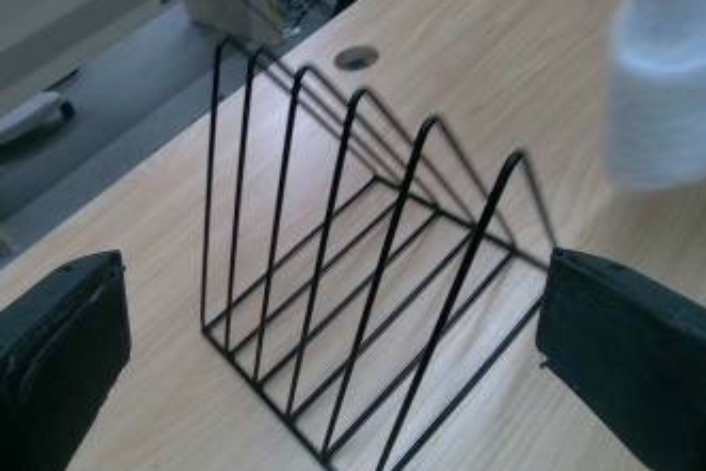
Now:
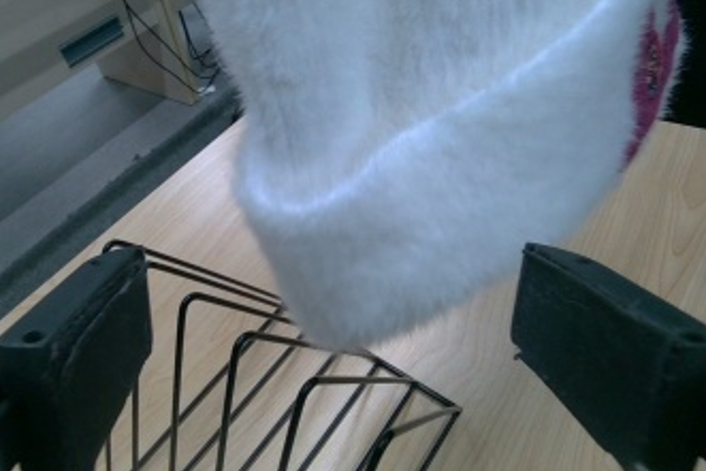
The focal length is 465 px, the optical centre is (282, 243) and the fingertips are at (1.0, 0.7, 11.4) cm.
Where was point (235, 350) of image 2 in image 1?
[329, 213]
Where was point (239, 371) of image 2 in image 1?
[332, 232]
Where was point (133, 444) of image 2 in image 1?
[228, 289]
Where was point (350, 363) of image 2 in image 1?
[442, 233]
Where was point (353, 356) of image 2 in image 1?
[447, 224]
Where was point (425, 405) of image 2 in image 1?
[524, 272]
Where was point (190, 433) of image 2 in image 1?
[283, 281]
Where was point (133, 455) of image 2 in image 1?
[228, 297]
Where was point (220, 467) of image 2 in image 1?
[310, 313]
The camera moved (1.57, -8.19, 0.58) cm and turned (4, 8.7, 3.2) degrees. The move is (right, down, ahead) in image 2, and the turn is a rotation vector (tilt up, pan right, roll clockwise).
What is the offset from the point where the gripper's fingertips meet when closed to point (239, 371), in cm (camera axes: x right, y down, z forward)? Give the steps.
In image 1: (332, 232)
Lens distortion: small
With the camera's turn undone = (332, 232) rotated by (-4, -8.7, -3.2) degrees = (261, 264)
Parallax in y = 264 − 371 = -107 px
Pixels from centre = 264 − 243 = 21 px
Depth = (focal length × move down − pixels from centre × move ahead) ÷ parallax = (465 × (-8.19) − 21 × 0.58) ÷ (-107) = (-3808.35 − 12.18) ÷ (-107) = -3820.53 ÷ (-107) = 35.7 cm
Right of the camera = (x − centre x) × depth ÷ focal length = (239 − 282) × 35.7 ÷ 465 = -3.3 cm
Down from the camera = (y − centre y) × depth ÷ focal length = (371 − 243) × 35.7 ÷ 465 = 9.8 cm
Offset = (right, down, depth) − fingertips = (-3.3, 9.8, 35.7) − (1.0, 0.7, 11.4) = (-4.3, 9.1, 24.3) cm
Between the fingers? no
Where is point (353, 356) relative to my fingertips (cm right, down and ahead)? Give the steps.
In image 1: (447, 224)
Lens distortion: small
With the camera's turn undone = (447, 224) rotated by (-4, -8.7, -3.2) degrees = (371, 250)
Parallax in y = 250 − 356 = -106 px
Pixels from centre = 250 − 243 = 7 px
Depth = (focal length × move down − pixels from centre × move ahead) ÷ parallax = (465 × (-8.19) − 7 × 0.58) ÷ (-106) = (-3808.35 − 4.06) ÷ (-106) = -3812.41 ÷ (-106) = 36.0 cm
Right of the camera = (x − centre x) × depth ÷ focal length = (353 − 282) × 36.0 ÷ 465 = 5.5 cm
Down from the camera = (y − centre y) × depth ÷ focal length = (356 − 243) × 36.0 ÷ 465 = 8.7 cm
Offset = (right, down, depth) − fingertips = (5.5, 8.7, 36.0) − (1.0, 0.7, 11.4) = (4.5, 8.0, 24.6) cm
Between the fingers? no
